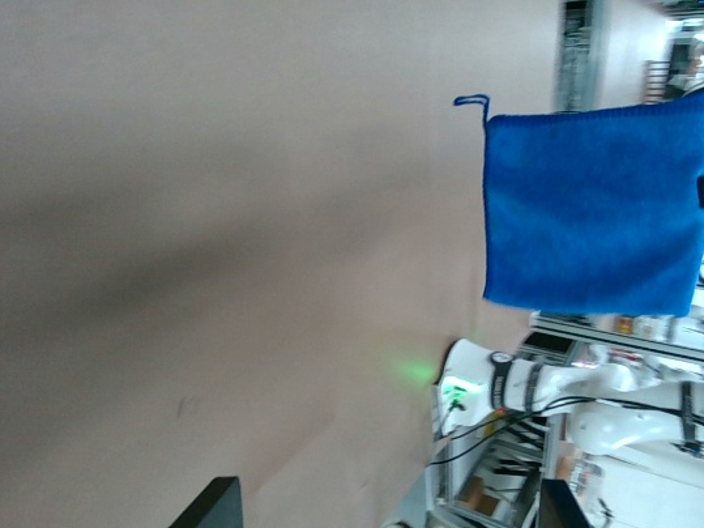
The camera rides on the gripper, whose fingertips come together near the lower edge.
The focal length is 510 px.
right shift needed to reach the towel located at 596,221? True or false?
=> true
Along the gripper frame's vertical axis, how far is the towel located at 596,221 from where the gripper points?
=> 107 mm up
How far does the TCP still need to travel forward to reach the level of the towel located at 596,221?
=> ~147 mm
